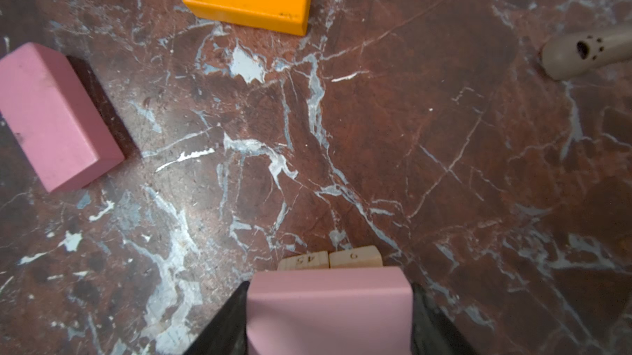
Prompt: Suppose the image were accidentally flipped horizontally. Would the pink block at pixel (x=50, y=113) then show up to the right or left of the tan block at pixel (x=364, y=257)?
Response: right

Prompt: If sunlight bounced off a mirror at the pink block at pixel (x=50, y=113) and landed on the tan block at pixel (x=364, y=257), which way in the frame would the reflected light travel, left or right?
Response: right

